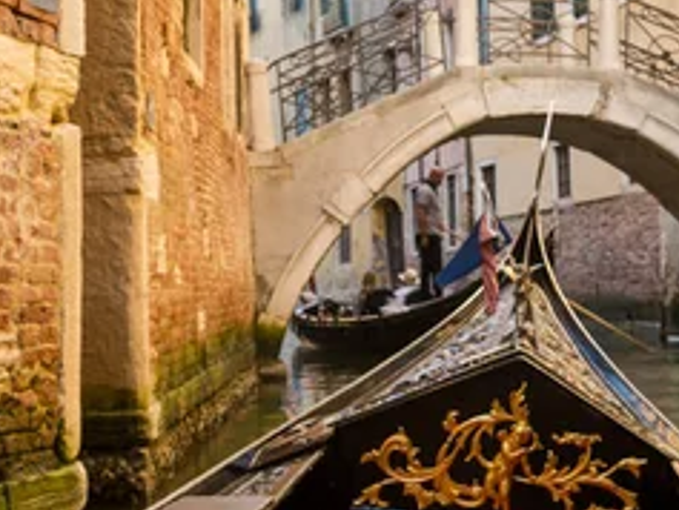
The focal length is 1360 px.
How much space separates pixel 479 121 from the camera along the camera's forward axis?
8.92 metres

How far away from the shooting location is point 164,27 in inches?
195

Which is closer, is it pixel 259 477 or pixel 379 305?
pixel 259 477

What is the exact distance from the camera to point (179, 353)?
520 cm

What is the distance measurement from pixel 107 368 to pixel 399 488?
2.10m

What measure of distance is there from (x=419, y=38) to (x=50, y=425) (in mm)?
7937

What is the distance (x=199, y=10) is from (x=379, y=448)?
418cm

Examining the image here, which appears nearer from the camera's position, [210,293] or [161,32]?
[161,32]

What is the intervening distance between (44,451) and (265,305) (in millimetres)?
5585

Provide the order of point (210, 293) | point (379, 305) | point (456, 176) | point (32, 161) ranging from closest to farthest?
point (32, 161)
point (210, 293)
point (379, 305)
point (456, 176)

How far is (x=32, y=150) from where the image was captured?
10.0 ft

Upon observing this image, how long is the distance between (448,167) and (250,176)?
8.89m

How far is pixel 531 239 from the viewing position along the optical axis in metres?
4.45

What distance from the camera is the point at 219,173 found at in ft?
22.1

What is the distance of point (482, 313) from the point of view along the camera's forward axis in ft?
11.2

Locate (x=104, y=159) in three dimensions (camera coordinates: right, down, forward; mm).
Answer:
(-711, -295, 4221)

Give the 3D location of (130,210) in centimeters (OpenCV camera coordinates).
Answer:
(-63, -14, 423)

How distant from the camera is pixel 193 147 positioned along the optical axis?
5734 millimetres

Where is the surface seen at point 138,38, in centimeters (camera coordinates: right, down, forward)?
(-62, -67, 427)

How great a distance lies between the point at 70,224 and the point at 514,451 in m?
1.40

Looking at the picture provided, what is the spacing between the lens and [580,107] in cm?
881

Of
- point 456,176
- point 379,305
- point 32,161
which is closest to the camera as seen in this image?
point 32,161

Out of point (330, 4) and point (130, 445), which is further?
point (330, 4)
